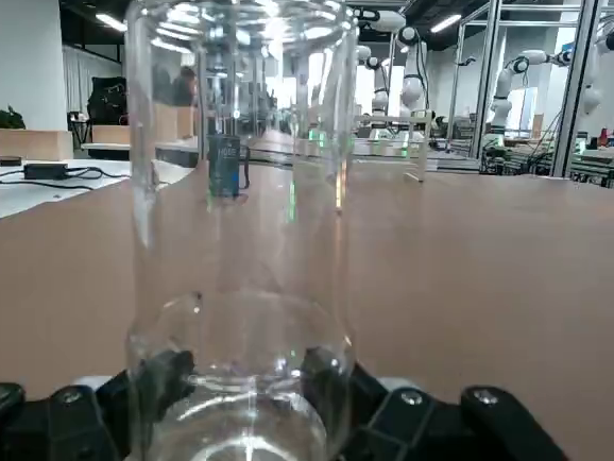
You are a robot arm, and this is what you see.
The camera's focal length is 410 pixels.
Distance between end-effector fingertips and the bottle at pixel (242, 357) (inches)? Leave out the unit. 2.8
